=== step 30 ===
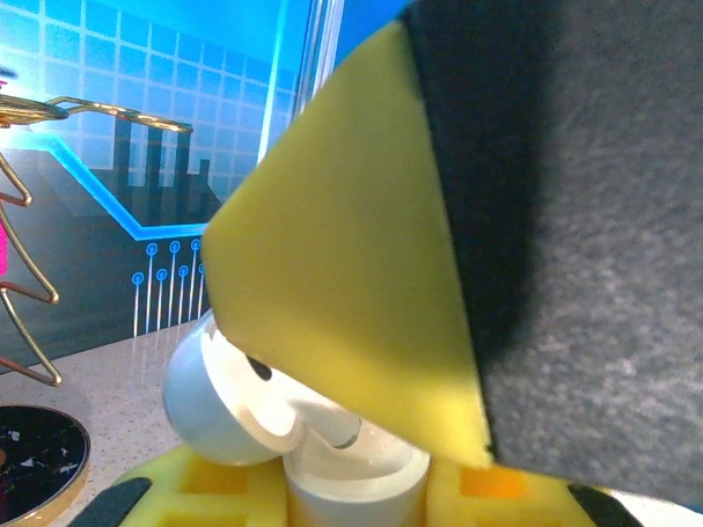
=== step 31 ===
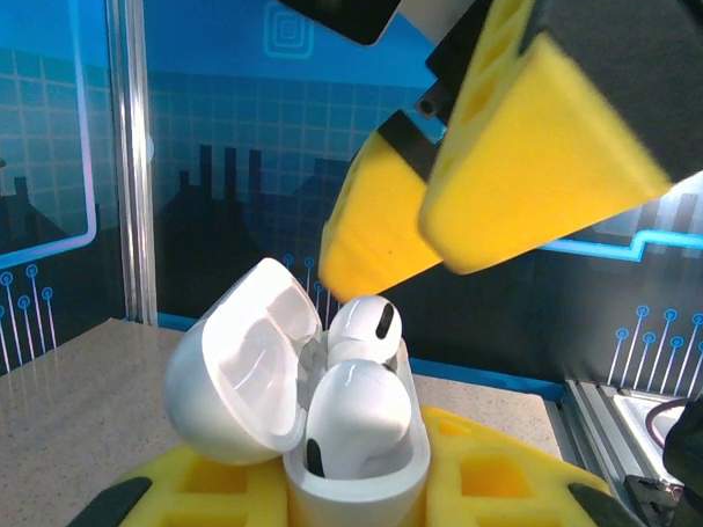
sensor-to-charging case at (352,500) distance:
55 mm.
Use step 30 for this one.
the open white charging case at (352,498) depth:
57 mm.
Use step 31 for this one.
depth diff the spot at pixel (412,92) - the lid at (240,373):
576 mm.
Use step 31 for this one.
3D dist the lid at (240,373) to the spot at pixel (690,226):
720 mm.
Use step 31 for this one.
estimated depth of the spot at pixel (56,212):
632 mm.
